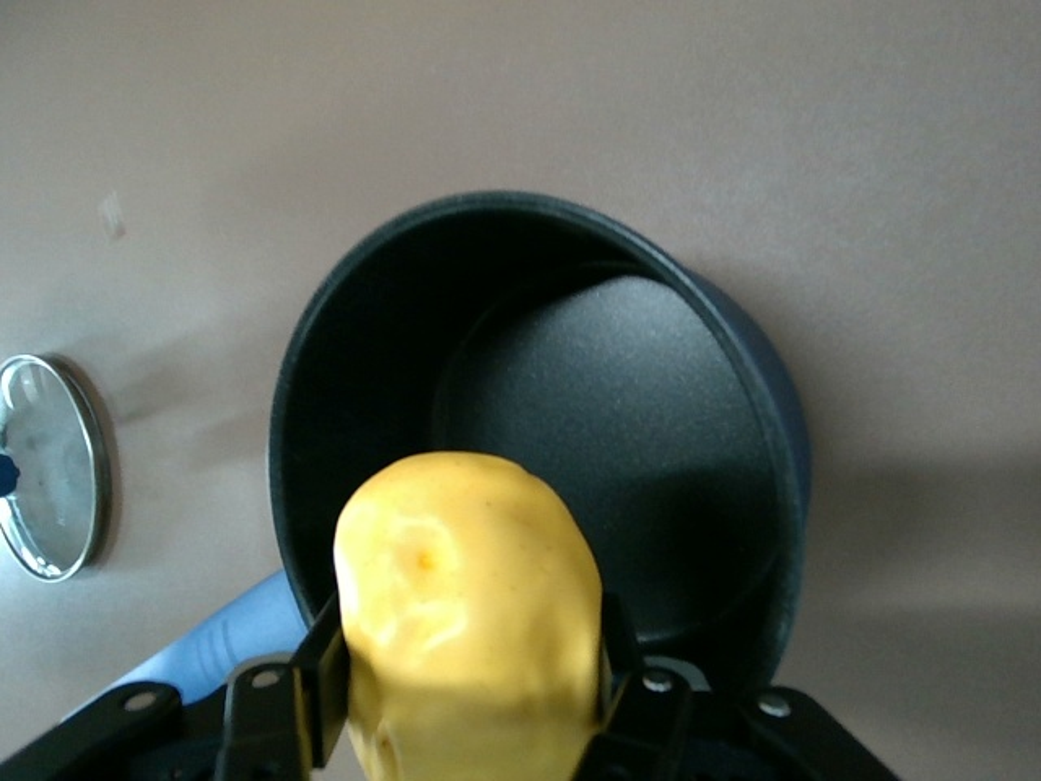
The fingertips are 10 cm off the work surface.
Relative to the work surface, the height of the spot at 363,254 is 9 cm.
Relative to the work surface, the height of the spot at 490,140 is 0 cm.
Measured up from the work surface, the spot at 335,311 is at 8 cm.
